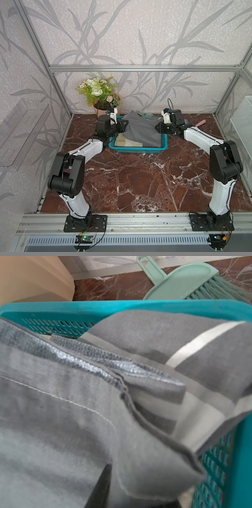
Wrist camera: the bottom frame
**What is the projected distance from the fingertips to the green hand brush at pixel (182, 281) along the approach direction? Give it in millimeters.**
226 mm

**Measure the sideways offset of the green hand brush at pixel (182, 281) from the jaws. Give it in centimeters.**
right by 7.2 cm

